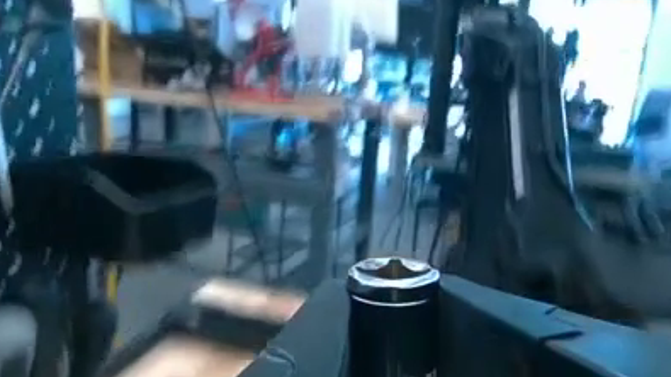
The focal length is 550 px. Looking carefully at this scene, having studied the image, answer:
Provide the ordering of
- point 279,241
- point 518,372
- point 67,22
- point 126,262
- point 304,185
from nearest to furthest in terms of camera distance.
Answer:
point 518,372 → point 126,262 → point 67,22 → point 304,185 → point 279,241

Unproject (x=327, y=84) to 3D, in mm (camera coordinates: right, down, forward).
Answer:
(-32, -419, 2240)

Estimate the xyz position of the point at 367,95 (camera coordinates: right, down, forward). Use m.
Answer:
(0.147, -0.413, 2.486)

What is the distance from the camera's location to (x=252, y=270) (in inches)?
117.11

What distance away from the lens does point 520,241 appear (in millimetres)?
362

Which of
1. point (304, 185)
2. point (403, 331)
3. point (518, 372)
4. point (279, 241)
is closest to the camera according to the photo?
point (518, 372)

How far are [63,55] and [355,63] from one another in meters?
2.011

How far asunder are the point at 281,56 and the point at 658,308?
205.9 cm

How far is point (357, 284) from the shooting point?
0.097 metres

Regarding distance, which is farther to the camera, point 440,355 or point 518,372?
point 440,355

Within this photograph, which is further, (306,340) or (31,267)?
(31,267)

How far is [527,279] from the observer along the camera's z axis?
1.145 ft

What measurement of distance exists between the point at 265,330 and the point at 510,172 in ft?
1.417

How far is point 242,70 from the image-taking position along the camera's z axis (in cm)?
230.9

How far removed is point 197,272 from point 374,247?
3.193 ft

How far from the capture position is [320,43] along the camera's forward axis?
2.104 metres

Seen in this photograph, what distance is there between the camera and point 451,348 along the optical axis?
0.088 meters

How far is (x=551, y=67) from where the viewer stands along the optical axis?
43.7cm

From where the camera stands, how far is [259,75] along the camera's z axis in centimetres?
231.0

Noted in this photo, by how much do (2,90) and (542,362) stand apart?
14.57 inches

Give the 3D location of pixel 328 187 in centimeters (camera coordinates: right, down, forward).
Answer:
(-2.5, -0.2, 218.5)

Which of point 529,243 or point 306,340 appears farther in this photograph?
point 529,243
